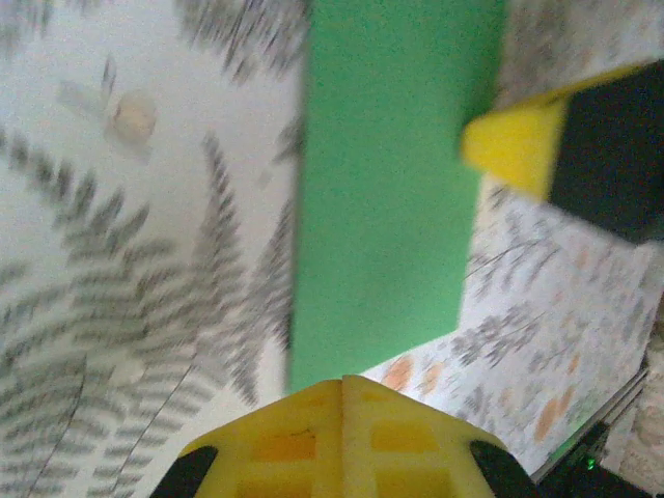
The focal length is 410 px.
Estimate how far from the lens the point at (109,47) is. 7.8 cm, roughly.
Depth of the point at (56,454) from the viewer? I'd say 8.9 cm.
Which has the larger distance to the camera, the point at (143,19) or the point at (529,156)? Farther: the point at (529,156)
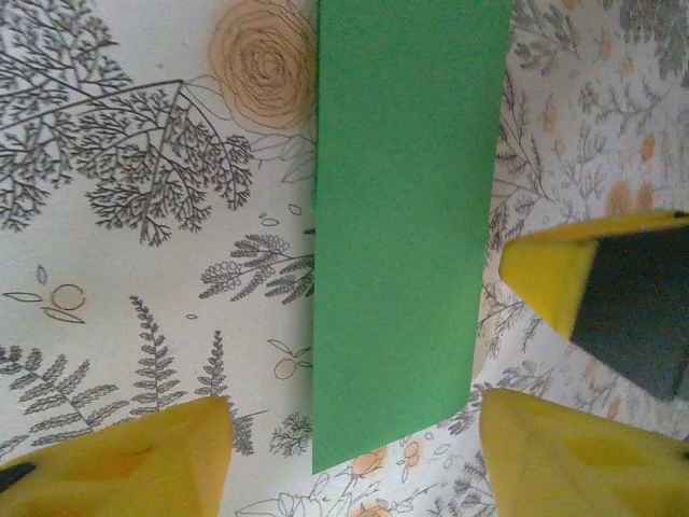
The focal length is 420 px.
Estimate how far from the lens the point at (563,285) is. 14.1 cm, roughly.
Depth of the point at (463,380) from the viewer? I'd say 21.0 cm.
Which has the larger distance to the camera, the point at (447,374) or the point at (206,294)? Farther: the point at (447,374)
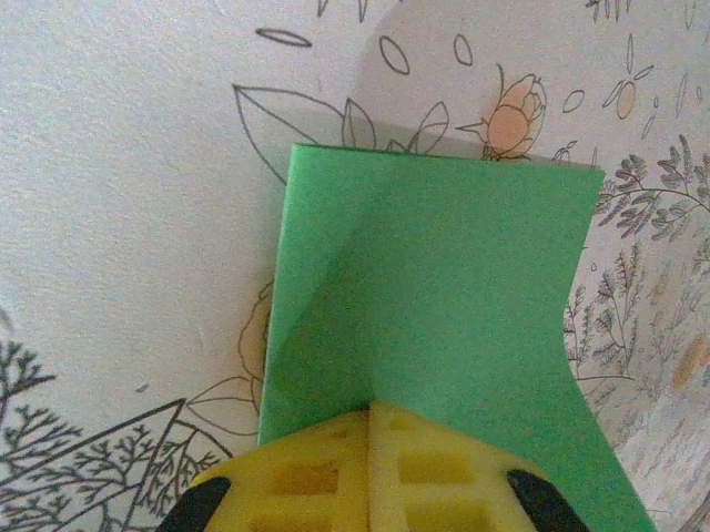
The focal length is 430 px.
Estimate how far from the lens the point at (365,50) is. 6.4 cm, roughly.
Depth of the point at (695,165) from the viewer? I'd say 15.7 cm.
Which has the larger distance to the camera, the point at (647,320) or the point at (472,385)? Farther: the point at (647,320)
